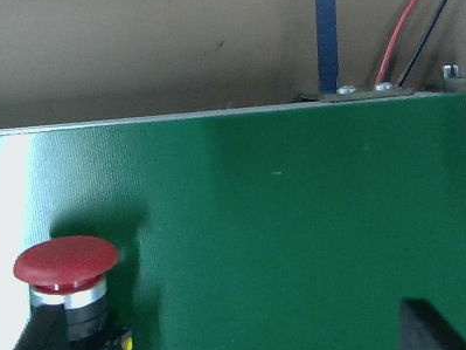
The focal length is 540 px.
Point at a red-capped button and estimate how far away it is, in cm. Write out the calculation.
Position in the image: (71, 262)
Edges: (15, 262), (116, 262)
Span in pixels = 116 - 15 = 101 px
True span: about 3.8 cm
Depth = focal length * true span / span in pixels = 540 * 3.8 / 101 = 20.3 cm
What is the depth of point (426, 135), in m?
0.21
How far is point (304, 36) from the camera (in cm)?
27.9
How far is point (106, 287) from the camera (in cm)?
22.4
